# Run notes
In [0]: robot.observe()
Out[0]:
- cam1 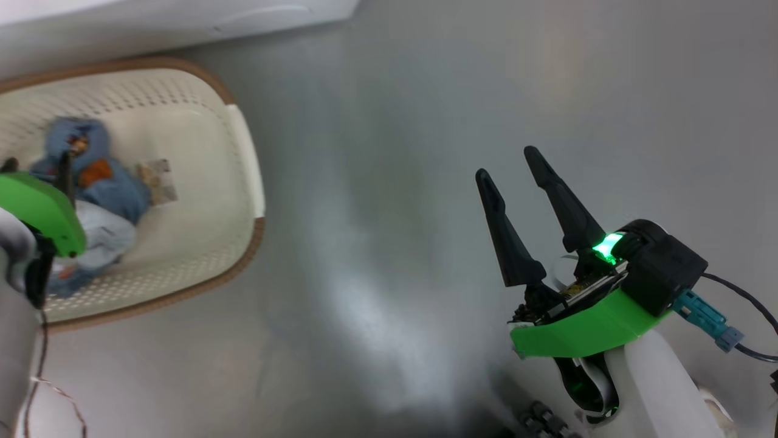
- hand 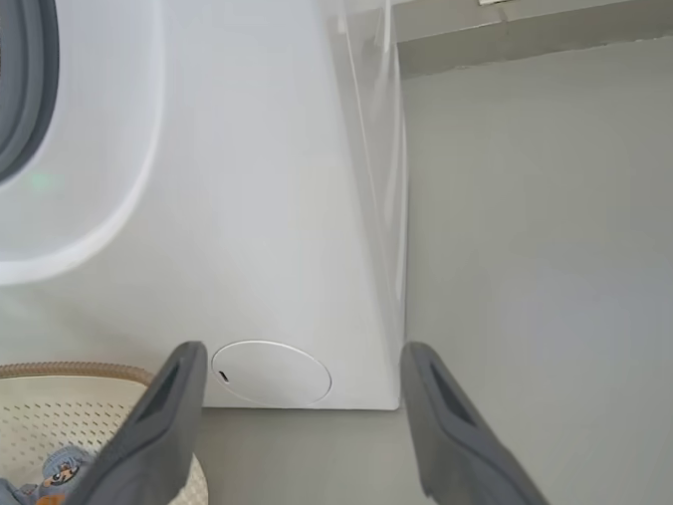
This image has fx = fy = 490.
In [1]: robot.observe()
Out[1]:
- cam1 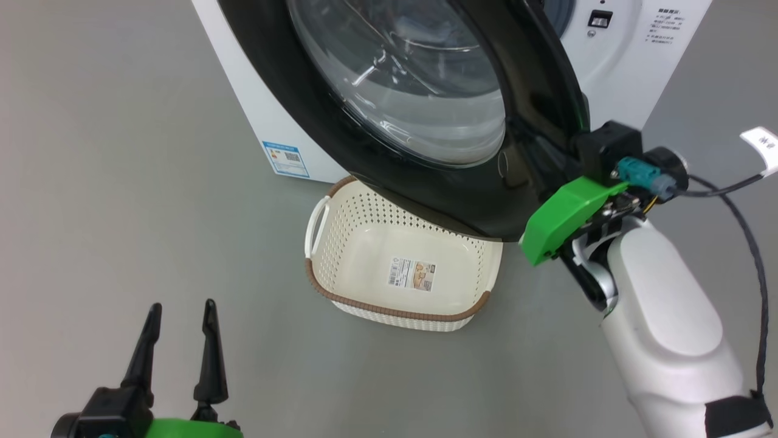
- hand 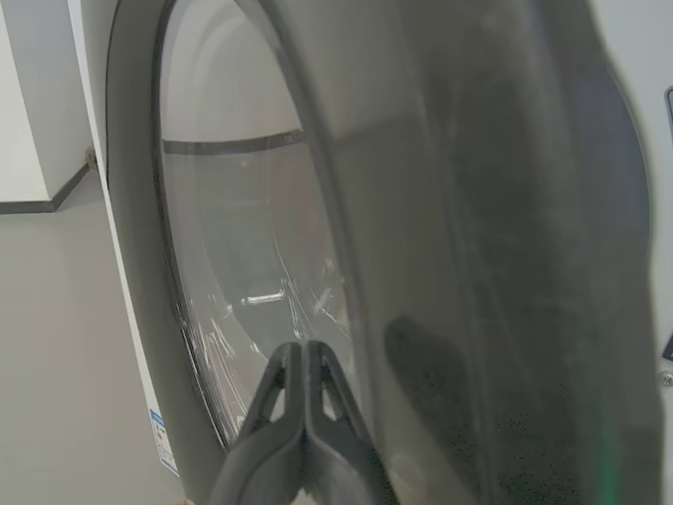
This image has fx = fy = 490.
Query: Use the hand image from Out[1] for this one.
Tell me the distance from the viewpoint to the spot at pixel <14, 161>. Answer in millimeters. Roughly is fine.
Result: 1354 mm
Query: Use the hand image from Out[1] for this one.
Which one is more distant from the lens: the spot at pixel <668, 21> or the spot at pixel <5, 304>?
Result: the spot at pixel <5, 304>
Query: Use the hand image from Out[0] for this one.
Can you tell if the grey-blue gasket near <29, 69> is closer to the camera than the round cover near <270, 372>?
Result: yep
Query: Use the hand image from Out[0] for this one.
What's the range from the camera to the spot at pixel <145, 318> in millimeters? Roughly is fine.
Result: 362 mm
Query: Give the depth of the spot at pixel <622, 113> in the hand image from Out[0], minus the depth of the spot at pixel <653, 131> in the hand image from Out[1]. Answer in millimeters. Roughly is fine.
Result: 500 mm
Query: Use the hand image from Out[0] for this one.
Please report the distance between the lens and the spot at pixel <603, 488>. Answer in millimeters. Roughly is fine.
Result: 363 mm
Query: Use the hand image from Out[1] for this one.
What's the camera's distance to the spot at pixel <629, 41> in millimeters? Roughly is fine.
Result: 200 mm
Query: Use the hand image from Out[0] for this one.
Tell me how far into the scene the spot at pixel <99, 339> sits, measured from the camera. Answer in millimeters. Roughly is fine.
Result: 390 mm
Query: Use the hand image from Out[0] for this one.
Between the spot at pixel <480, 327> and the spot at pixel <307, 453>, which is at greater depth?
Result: the spot at pixel <480, 327>
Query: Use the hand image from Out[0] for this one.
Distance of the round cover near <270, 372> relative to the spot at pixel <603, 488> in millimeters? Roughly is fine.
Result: 260 mm
